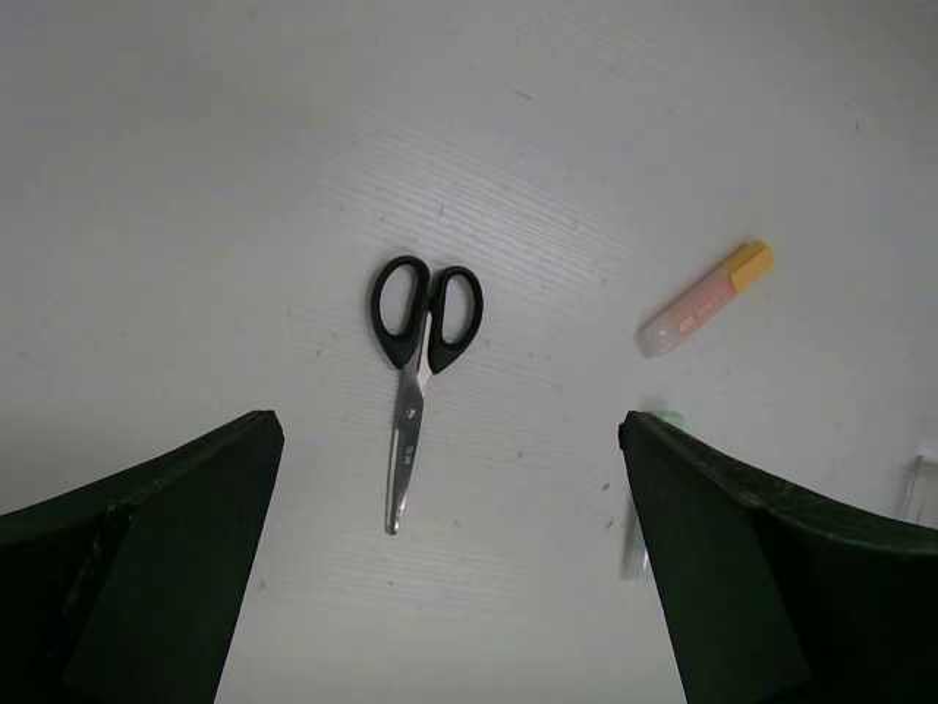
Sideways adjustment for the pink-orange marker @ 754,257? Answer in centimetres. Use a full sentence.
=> Lining my fingers up with the pink-orange marker @ 754,257 takes a sideways move of 20.1cm right.
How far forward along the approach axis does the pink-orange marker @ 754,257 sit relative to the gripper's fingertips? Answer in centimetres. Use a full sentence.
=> Along where the gripper points, the separation between its tips and the pink-orange marker @ 754,257 is 22.1cm.
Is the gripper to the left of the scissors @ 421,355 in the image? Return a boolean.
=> False
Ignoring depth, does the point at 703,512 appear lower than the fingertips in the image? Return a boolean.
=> True.
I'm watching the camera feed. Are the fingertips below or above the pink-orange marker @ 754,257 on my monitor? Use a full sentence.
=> The fingertips appear below the pink-orange marker @ 754,257 in the picture.
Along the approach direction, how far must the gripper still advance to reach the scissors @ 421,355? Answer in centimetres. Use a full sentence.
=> The along-axis distance from the fingertips to the scissors @ 421,355 works out to 12.2cm.
